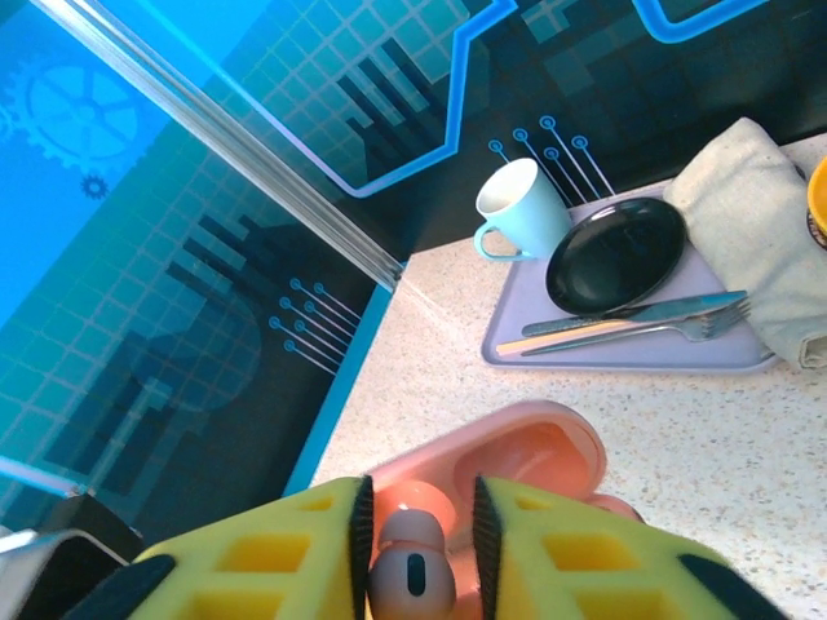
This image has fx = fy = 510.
Input: Is it false that the lavender tray seen at 662,351 sits right of the photo's centre?
Output: no
Input: Starting from the middle of the photo, should the arm slide right or left to avoid the lavender tray seen at 662,351?
Output: left
